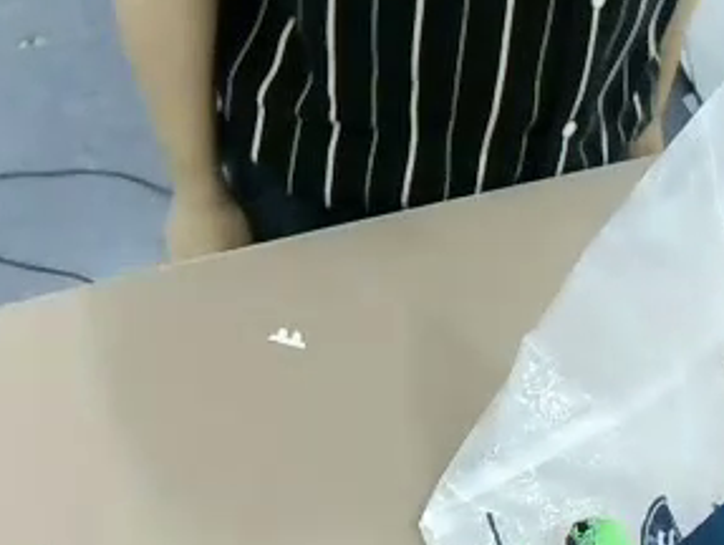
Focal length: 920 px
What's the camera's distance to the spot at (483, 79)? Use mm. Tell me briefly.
In camera coordinates, the spot at (483, 79) has a depth of 558 millimetres.
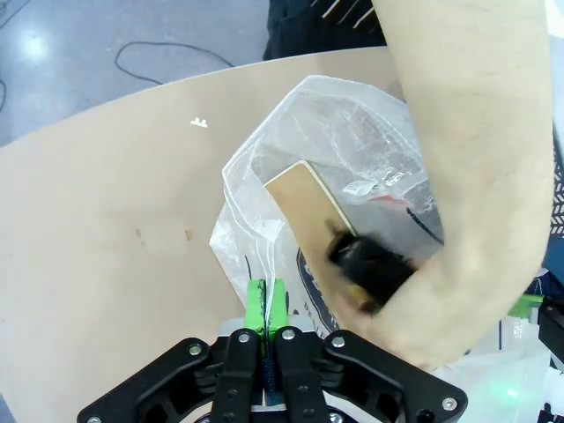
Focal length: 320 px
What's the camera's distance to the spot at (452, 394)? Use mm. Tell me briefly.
In camera coordinates, the spot at (452, 394) has a depth of 73 millimetres.
